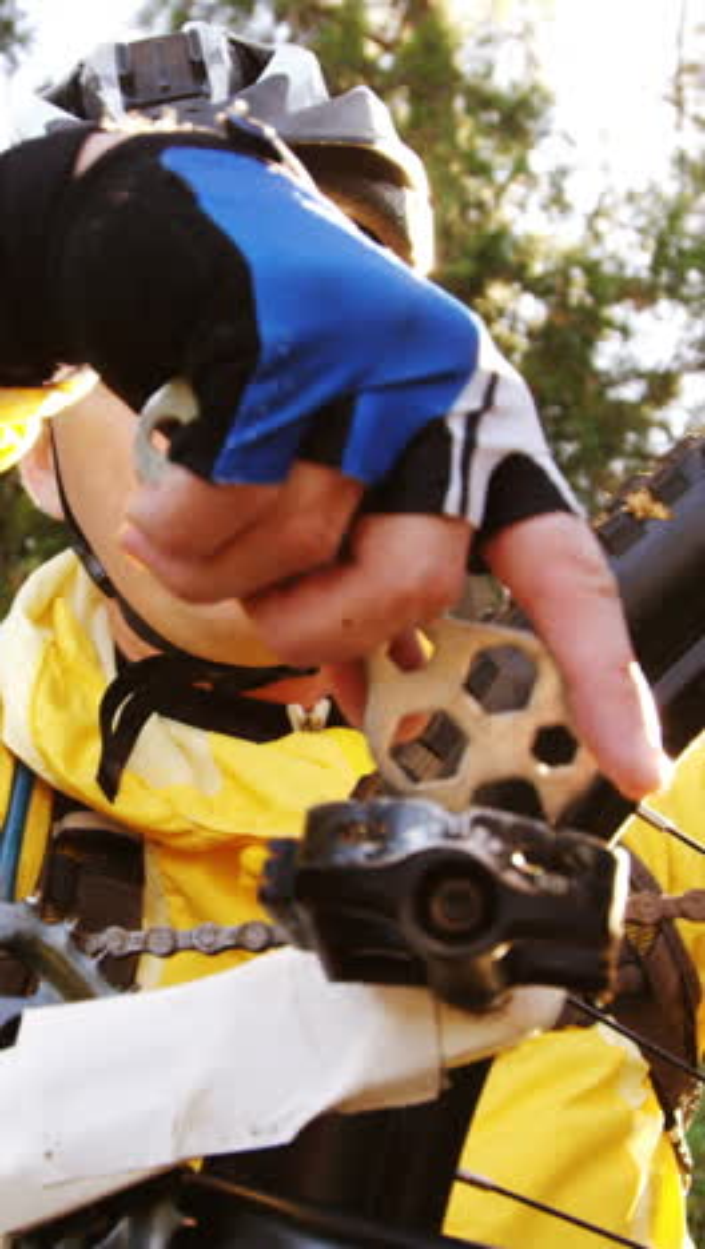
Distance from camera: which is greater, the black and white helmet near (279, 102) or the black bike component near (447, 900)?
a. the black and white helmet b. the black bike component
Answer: a. the black and white helmet
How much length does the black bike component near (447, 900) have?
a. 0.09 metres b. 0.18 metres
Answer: a. 0.09 metres
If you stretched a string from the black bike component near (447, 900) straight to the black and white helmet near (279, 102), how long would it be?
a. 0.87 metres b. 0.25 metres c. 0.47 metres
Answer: a. 0.87 metres
